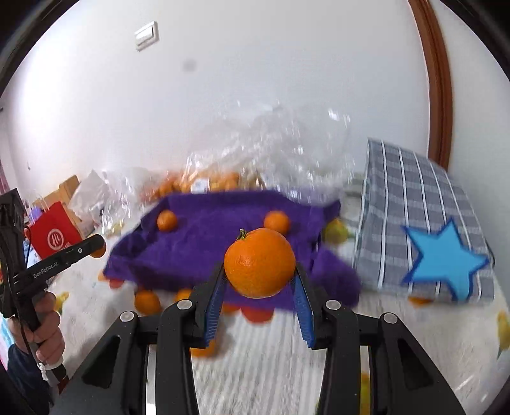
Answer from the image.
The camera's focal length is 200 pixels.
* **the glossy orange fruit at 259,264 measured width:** 37 mm
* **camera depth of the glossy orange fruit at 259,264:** 97 mm
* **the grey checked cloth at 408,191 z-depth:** 268 mm
